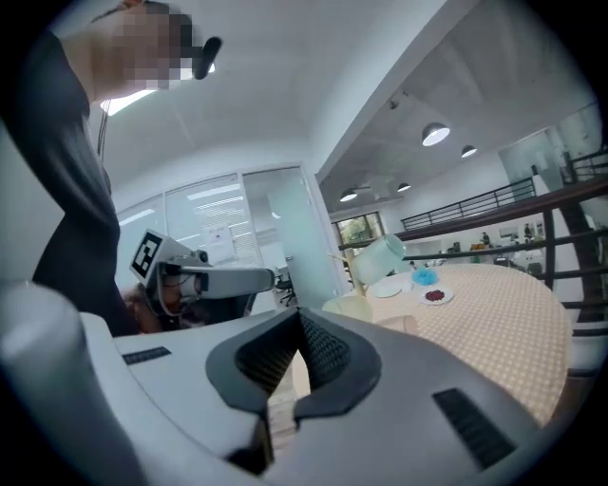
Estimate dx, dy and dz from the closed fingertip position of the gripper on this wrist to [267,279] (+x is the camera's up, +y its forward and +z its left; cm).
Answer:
(0.8, 5.0, 3.1)

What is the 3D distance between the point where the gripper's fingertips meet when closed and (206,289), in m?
0.099

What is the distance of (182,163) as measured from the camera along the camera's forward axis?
156.0 centimetres

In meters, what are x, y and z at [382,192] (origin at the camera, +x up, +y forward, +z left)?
(1.587, 4.306, -2.733)

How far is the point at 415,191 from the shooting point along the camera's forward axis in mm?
5028

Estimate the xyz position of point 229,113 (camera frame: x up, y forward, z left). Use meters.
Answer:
(2.043, 1.730, 1.152)

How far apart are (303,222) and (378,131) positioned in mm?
3301

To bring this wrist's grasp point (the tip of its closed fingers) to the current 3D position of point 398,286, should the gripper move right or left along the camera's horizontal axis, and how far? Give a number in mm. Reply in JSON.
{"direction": "right", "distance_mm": 539}

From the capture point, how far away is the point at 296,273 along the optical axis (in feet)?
8.196

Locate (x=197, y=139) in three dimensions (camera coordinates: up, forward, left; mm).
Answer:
(1523, 1624, 1566)

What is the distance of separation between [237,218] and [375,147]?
4.391 m

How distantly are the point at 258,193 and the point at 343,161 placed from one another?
333.9cm

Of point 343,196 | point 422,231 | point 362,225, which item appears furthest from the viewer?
point 362,225

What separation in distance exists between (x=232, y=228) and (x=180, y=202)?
82.5 cm

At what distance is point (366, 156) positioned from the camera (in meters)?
4.019

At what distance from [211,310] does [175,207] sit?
2.114 meters

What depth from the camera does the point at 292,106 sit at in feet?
6.394

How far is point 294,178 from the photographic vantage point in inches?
84.79

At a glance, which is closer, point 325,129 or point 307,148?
point 325,129

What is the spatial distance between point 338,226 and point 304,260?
4.012 m

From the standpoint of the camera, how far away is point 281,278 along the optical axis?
370.9cm

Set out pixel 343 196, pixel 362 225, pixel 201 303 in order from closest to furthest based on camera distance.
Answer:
pixel 201 303 → pixel 343 196 → pixel 362 225

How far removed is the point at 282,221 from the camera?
2.464m

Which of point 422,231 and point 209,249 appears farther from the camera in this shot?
point 209,249

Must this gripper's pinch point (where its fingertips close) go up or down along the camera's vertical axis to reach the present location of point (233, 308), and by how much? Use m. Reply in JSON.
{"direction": "down", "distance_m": 0.036}

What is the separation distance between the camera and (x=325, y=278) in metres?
2.093
